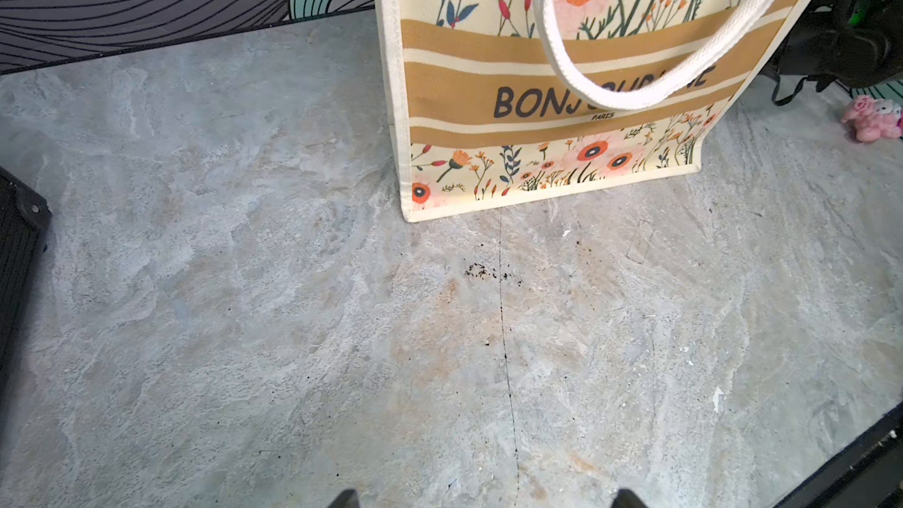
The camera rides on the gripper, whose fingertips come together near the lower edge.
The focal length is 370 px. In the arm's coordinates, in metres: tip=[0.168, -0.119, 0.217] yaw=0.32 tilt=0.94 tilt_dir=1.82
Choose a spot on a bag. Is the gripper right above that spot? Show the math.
Bag: at (568, 65)
Where the gripper would land: (458, 492)
Gap right in the picture ≈ 0.054 m
Gap up in the picture ≈ 0.220 m
Picture right, in the arm's axes = (cos(yaw), sin(yaw)) = (cos(0.32), sin(0.32)) = (0.949, 0.315)
Picture up, in the arm's axes = (-sin(yaw), cos(yaw)) = (-0.315, 0.949)
Move = gap right * picture right + gap up * picture up = 0.054 * (0.949, 0.315) + 0.220 * (-0.315, 0.949) = (-0.018, 0.226) m
New position = tip + move = (0.168, -0.119) + (-0.018, 0.226) = (0.150, 0.107) m
Distance to move = sqrt((-0.018)^2 + 0.226^2) = 0.227 m
Lined up (within 0.02 m)? 0.227 >= 0.02, so no
